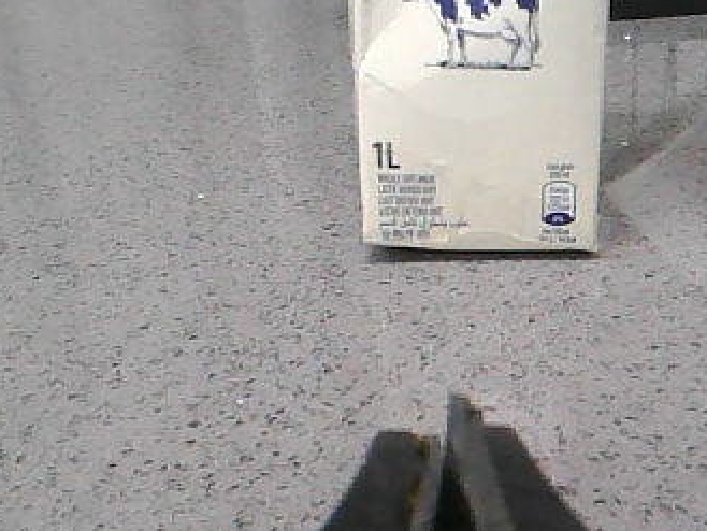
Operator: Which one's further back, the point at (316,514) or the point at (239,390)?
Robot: point at (239,390)
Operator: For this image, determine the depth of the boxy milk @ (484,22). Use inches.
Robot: 11.7
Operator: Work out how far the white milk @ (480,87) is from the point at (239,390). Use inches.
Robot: 4.3
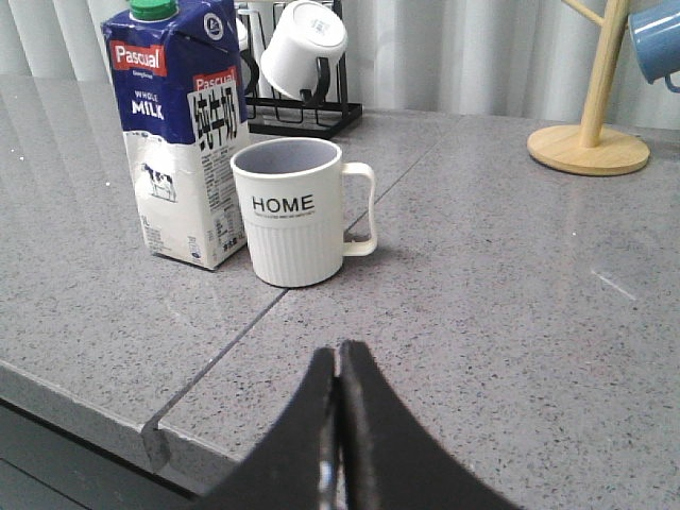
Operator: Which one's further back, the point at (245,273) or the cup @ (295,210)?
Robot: point at (245,273)
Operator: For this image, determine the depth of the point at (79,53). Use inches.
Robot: 43.1
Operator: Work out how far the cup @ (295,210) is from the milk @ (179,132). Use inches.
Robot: 3.9
